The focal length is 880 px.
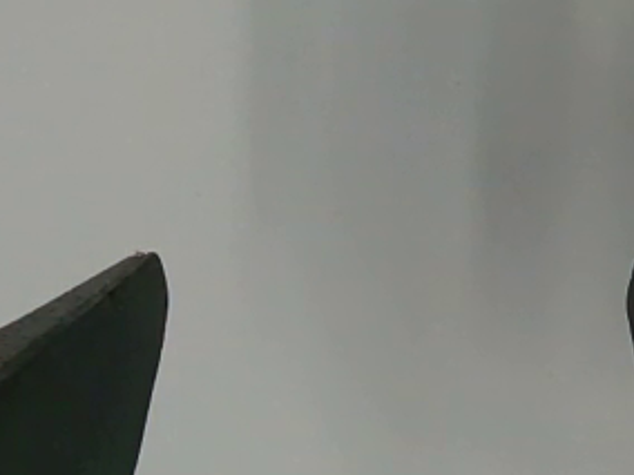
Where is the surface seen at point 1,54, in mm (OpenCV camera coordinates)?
(-135, -79, 383)

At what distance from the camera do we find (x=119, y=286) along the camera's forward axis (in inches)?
5.16

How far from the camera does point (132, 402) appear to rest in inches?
5.39

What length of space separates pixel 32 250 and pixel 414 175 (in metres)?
0.17

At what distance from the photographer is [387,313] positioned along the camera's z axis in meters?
0.32

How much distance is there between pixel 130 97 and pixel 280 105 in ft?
0.22

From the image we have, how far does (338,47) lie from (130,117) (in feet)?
0.31

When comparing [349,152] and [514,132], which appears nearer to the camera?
[514,132]

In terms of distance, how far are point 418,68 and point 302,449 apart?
0.15 m

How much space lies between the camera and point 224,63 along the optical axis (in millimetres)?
336

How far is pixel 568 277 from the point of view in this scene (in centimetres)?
28.6

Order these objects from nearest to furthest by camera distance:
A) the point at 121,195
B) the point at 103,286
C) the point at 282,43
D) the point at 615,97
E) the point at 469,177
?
the point at 103,286, the point at 615,97, the point at 469,177, the point at 282,43, the point at 121,195

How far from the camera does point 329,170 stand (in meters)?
0.32

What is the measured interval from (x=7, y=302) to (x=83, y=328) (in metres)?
0.29

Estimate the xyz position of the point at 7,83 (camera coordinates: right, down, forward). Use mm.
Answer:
(-131, -66, 382)

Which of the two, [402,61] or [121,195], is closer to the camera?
[402,61]

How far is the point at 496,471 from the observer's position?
0.996ft

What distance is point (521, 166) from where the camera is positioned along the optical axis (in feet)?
0.95

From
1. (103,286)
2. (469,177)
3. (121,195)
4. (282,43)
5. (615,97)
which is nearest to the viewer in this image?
(103,286)

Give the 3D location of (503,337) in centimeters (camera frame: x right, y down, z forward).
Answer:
(6.4, 3.4, 29.8)

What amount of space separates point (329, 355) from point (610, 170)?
12.3cm

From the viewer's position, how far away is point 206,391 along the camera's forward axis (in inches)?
13.87

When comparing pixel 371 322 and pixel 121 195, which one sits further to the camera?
pixel 121 195
